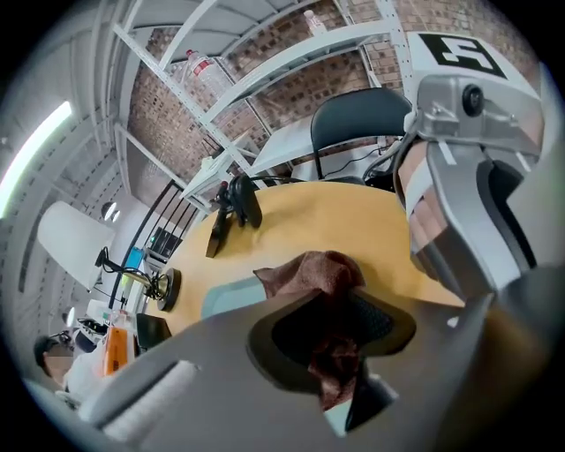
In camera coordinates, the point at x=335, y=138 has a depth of 49.0 cm.
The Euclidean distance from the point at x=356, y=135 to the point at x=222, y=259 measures 62.6 cm.
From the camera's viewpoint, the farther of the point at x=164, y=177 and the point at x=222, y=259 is the point at x=164, y=177.
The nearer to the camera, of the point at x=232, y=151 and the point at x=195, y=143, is the point at x=232, y=151.
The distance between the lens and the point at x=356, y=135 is 44.3 cm.
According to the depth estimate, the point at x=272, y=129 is 112.7 cm from the camera.
